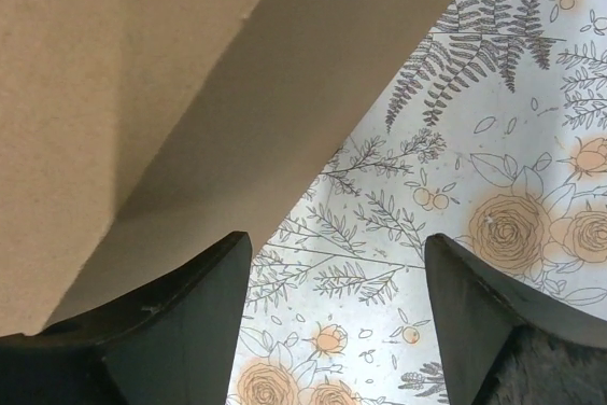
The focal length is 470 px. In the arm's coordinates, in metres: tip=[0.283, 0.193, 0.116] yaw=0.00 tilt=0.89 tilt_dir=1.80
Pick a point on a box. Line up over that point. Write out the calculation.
Box: at (136, 71)
Going straight down, the gripper lands at: (395, 216)
Gap right in the picture ≈ -0.016 m
Gap up in the picture ≈ 0.041 m
Picture right, in the arm's axes = (cos(yaw), sin(yaw)) = (cos(0.00), sin(0.00)) = (1.000, 0.000)
Picture up, in the arm's axes = (-sin(yaw), cos(yaw)) = (0.000, 1.000)
Move = gap right × picture right + gap up × picture up = -0.016 × (1.000, 0.000) + 0.041 × (0.000, 1.000) = (-0.016, 0.041) m
Target = tip + move = (0.283, 0.193) + (-0.016, 0.041) = (0.267, 0.234) m
Distance to move = √((-0.016)² + 0.041²) = 0.044 m
Lined up already (within 0.02 m)? 0.044 ≥ 0.02, so no
